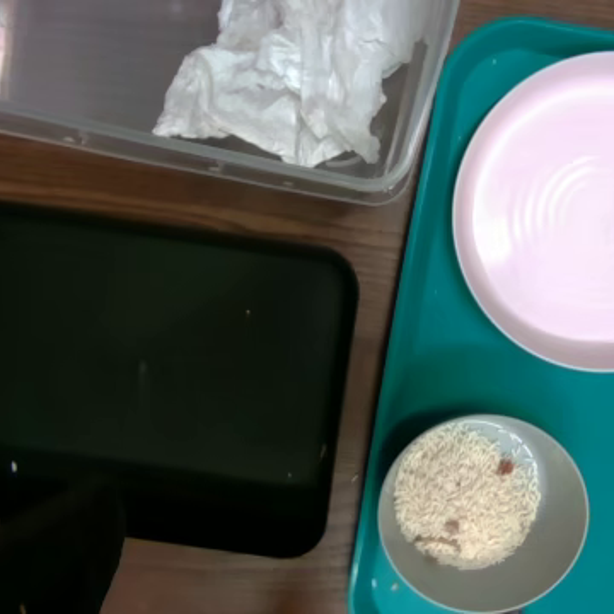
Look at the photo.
From the hand's current position, the bowl at (x=502, y=587) is to the right.
Aligning the TCP with the round pale pink plate at (x=611, y=190) requires a shift to the right.
Relative to the gripper, the shallow black tray at (x=111, y=348) is on the left.
Going by the hand-eye camera, the hand must shift toward the bowl at (x=502, y=587) down.
